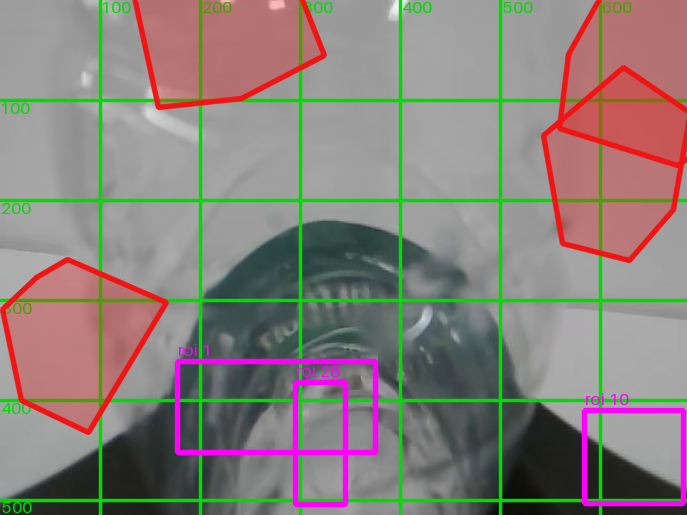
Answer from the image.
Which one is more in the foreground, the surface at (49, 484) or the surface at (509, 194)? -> surface at (49, 484)
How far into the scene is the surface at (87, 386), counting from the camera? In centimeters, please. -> 44.4
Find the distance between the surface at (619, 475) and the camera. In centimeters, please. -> 6.6
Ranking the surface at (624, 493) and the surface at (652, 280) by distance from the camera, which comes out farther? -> surface at (652, 280)
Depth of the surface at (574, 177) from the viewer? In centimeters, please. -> 47.9
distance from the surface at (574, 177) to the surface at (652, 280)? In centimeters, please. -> 14.0
